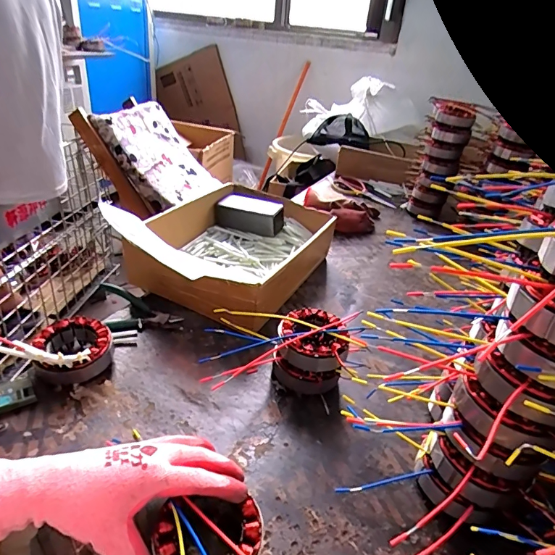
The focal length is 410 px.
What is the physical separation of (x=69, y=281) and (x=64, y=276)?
22 mm

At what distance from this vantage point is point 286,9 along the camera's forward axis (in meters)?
1.866

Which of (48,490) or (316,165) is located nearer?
(48,490)

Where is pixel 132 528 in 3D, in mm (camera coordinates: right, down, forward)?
(-109, 189, 306)

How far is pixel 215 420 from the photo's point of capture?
0.457 m

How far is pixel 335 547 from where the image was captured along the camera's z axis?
14.21 inches

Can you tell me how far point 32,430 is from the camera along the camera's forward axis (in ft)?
1.378

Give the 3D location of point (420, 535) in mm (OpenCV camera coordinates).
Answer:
(133, 239, 378)

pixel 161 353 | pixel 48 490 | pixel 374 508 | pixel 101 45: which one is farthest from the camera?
pixel 101 45

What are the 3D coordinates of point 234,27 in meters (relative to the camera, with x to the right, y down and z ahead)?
(-0.212, -1.230, 2.004)

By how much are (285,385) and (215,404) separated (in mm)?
91

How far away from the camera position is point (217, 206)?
2.605 feet

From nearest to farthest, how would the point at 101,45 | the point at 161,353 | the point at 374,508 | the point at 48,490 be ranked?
the point at 48,490 → the point at 374,508 → the point at 161,353 → the point at 101,45

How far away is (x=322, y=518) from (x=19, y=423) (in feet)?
1.056

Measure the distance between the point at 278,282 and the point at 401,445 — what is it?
259 millimetres

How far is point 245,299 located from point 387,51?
1651 mm

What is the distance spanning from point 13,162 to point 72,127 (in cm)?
53.6

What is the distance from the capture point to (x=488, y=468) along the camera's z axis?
0.344 m

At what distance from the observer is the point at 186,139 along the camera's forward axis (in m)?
1.778

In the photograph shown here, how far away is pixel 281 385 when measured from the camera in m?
0.513

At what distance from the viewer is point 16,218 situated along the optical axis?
3.173 ft

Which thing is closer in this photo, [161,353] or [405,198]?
[161,353]

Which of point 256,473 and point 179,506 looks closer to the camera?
point 179,506
